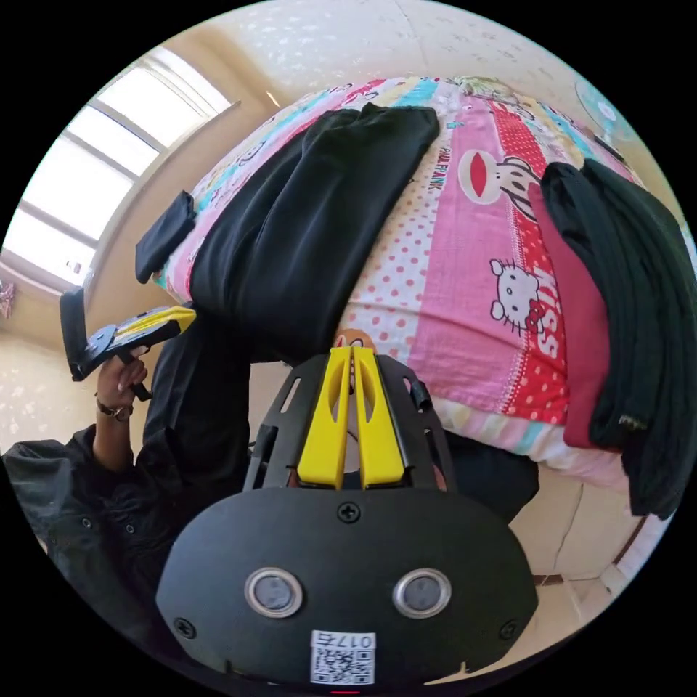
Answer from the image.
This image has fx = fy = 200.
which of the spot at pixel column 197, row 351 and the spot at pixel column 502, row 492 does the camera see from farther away spot at pixel column 197, row 351
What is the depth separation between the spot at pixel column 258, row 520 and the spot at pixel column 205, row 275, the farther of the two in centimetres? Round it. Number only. 30
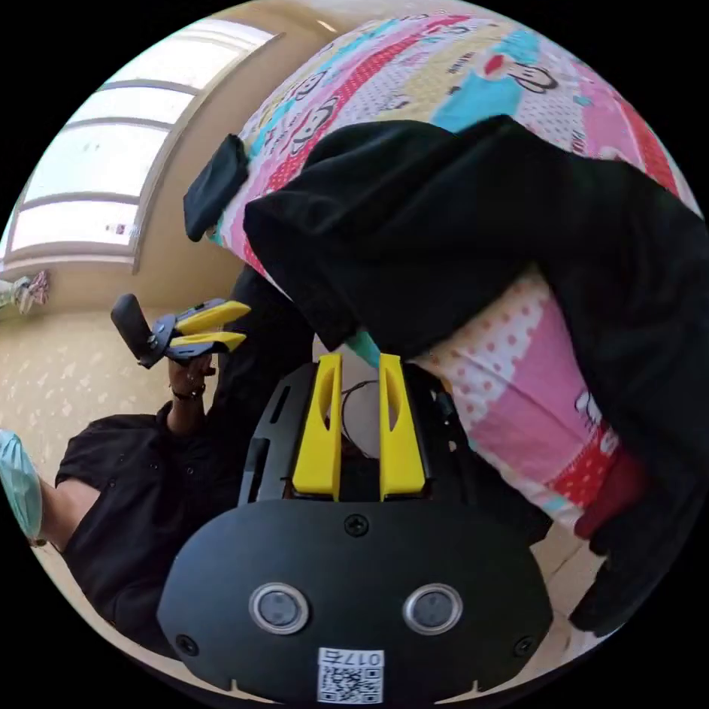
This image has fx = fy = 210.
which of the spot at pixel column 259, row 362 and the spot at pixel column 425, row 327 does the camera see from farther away spot at pixel column 259, row 362
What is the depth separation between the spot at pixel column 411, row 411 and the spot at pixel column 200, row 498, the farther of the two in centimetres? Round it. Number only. 17
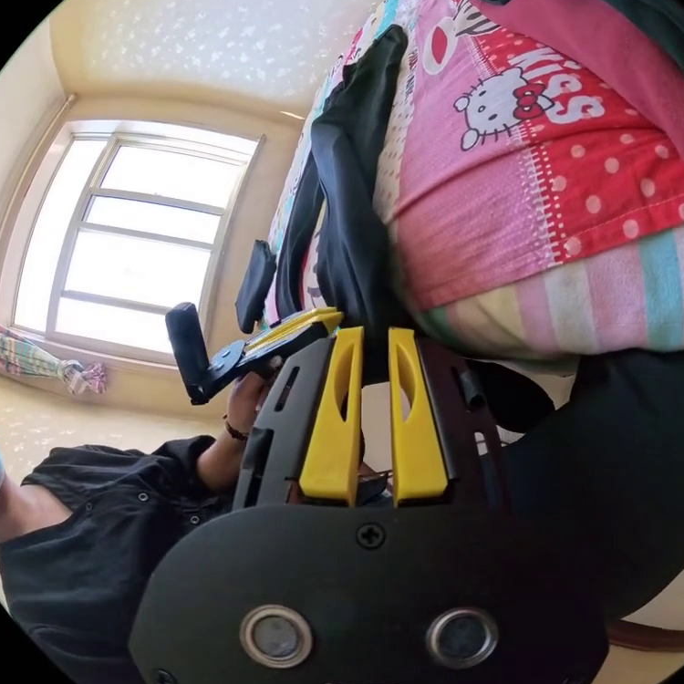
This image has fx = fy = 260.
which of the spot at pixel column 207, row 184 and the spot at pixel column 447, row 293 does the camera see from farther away spot at pixel column 207, row 184
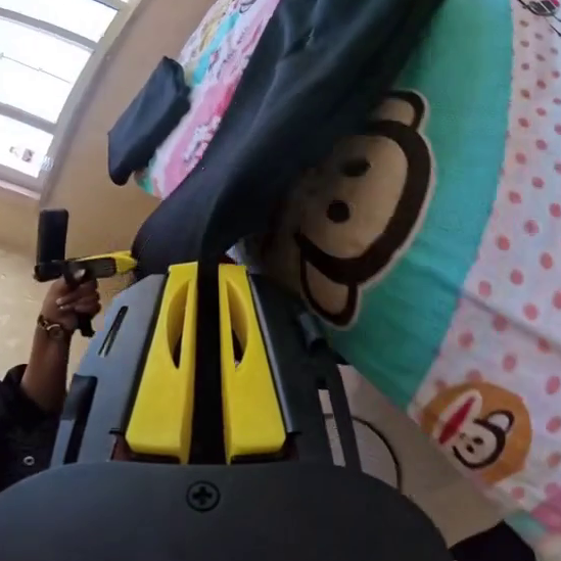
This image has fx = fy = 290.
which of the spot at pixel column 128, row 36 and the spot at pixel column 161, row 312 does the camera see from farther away spot at pixel column 128, row 36
